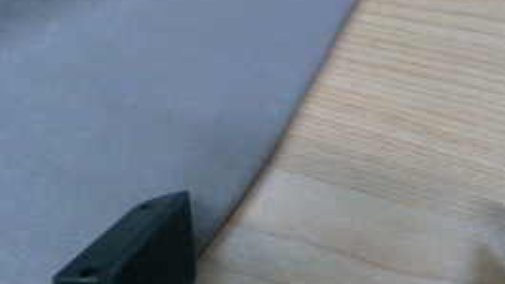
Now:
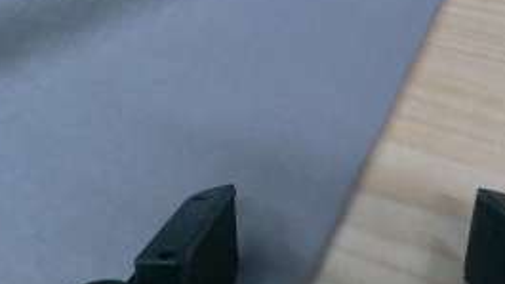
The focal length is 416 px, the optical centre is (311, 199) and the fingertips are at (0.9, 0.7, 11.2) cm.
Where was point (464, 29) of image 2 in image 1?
[374, 38]
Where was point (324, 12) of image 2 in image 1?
[225, 24]
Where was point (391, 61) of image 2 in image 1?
[292, 78]
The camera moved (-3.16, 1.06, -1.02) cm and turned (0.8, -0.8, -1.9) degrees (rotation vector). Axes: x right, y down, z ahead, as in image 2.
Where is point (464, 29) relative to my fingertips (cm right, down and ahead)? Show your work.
In image 1: (374, 38)
Lens distortion: small
Corrected for the turn = (374, 38) rotated by (-0.8, 0.8, 1.9) degrees = (385, 47)
Disparity in x = 385 − 464 = -79 px
Pixels from centre = 385 − 311 = 74 px
Depth = (focal length × move right − pixels from centre × move ahead) ÷ disparity = (416 × (-3.16) − 74 × (-1.02)) ÷ (-79) = (-1314.56 − (-75.48)) ÷ (-79) = -1239.08 ÷ (-79) = 15.7 cm
Right of the camera = (x − centre x) × depth ÷ focal length = (464 − 311) × 15.7 ÷ 416 = 5.8 cm
Down from the camera = (y − centre y) × depth ÷ focal length = (29 − 199) × 15.7 ÷ 416 = -6.4 cm
From the fingertips = (right, down, depth) − fingertips = (5.8, -6.4, 15.7) − (0.9, 0.7, 11.2) = (4.9, -7.1, 4.5) cm
Between the fingers? no
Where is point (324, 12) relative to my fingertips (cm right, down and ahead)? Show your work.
In image 1: (225, 24)
Lens distortion: small
Corrected for the turn = (225, 24) rotated by (-0.8, 0.8, 1.9) degrees = (237, 29)
Disparity in x = 237 − 324 = -87 px
Pixels from centre = 237 − 311 = -74 px
Depth = (focal length × move right − pixels from centre × move ahead) ÷ disparity = (416 × (-3.16) − (-74) × (-1.02)) ÷ (-87) = (-1314.56 − 75.48) ÷ (-87) = -1390.04 ÷ (-87) = 16.0 cm
Right of the camera = (x − centre x) × depth ÷ focal length = (324 − 311) × 16.0 ÷ 416 = 0.5 cm
Down from the camera = (y − centre y) × depth ÷ focal length = (12 − 199) × 16.0 ÷ 416 = -7.2 cm
From the fingertips = (right, down, depth) − fingertips = (0.5, -7.2, 16.0) − (0.9, 0.7, 11.2) = (-0.4, -7.9, 4.8) cm
Between the fingers? no
